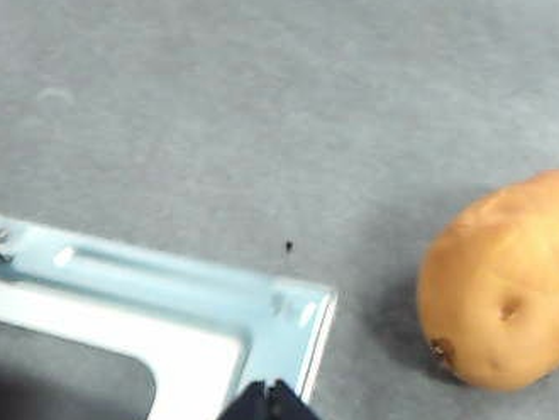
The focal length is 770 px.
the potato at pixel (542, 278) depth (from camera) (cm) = 24.4
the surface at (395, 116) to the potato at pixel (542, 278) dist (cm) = 12.5
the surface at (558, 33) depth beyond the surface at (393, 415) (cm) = 11.5
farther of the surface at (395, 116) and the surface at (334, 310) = surface at (395, 116)
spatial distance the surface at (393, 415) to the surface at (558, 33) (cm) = 21.8
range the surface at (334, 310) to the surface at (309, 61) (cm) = 12.8
